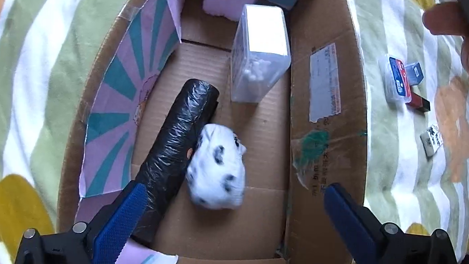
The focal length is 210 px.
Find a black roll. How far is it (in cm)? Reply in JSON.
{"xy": [163, 171], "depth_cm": 15.6}
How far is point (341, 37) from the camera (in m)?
0.15
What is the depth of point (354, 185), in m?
0.12
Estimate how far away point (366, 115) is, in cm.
12.2
